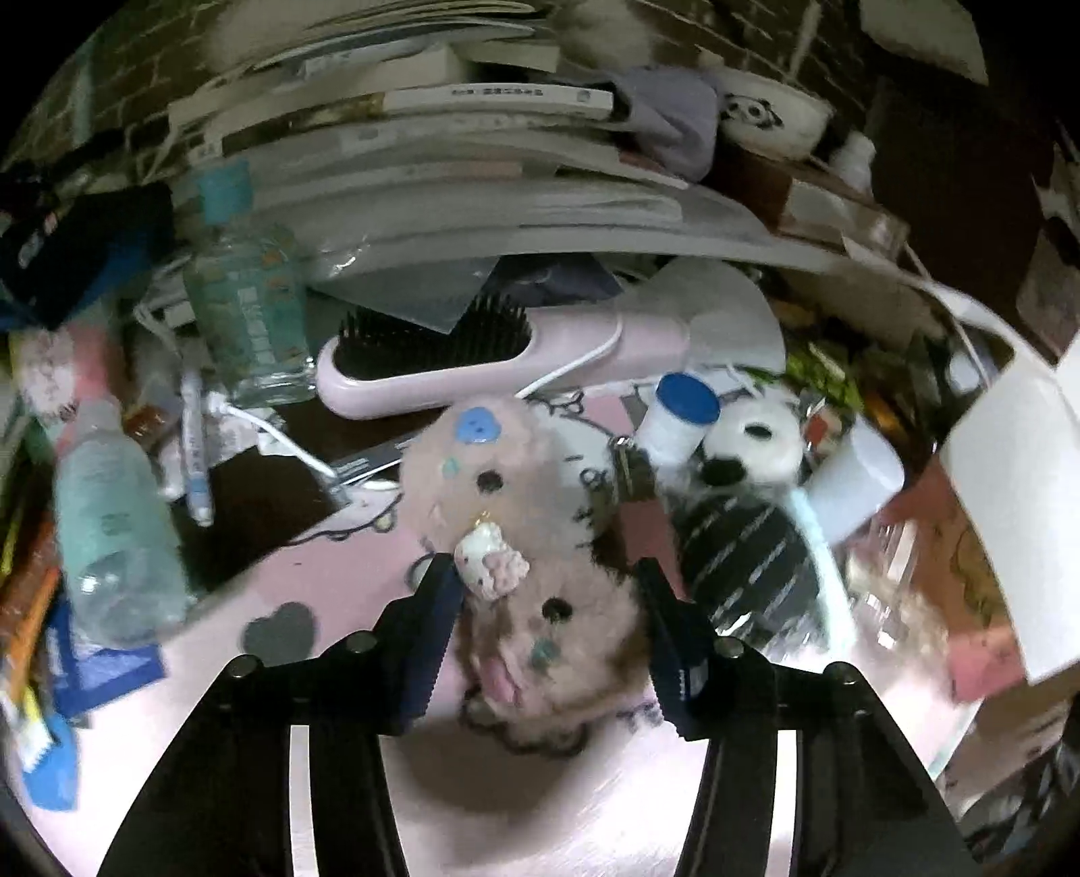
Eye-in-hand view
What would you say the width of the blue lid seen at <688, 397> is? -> 3.0 centimeters
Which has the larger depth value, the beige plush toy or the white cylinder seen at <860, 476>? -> The farther one is the white cylinder.
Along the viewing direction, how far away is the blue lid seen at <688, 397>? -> About 16.8 centimeters from the camera.
